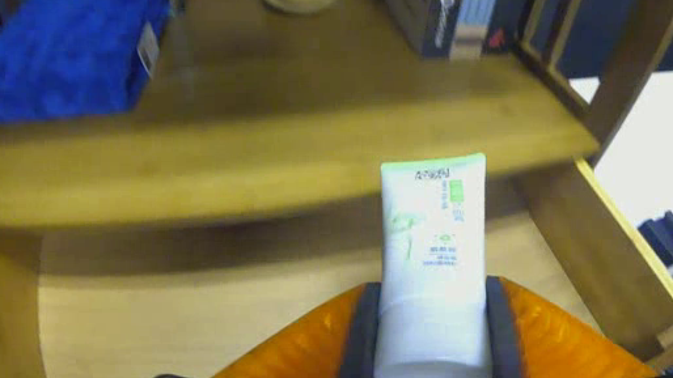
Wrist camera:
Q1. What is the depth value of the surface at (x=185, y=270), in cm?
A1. ~39.9 centimetres

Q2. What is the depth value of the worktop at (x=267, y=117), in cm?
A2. ~34.9 centimetres

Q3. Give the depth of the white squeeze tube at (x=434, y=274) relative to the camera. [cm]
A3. ~12.6 centimetres

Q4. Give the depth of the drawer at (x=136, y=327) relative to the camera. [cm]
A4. ~36.5 centimetres

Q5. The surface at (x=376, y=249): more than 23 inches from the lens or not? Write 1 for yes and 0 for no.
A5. 0

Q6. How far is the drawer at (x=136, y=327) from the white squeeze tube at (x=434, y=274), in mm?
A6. ~355 millimetres

